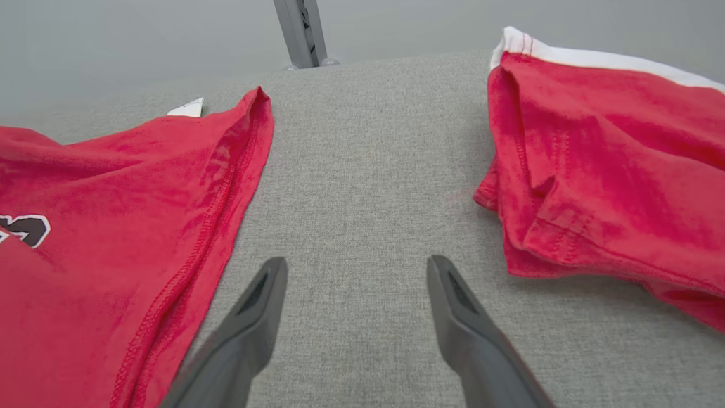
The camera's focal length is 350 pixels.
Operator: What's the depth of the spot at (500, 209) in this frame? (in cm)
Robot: 14.8cm.
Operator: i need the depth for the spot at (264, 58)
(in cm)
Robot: 60.5cm.
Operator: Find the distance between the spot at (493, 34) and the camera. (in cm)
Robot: 57.2cm.
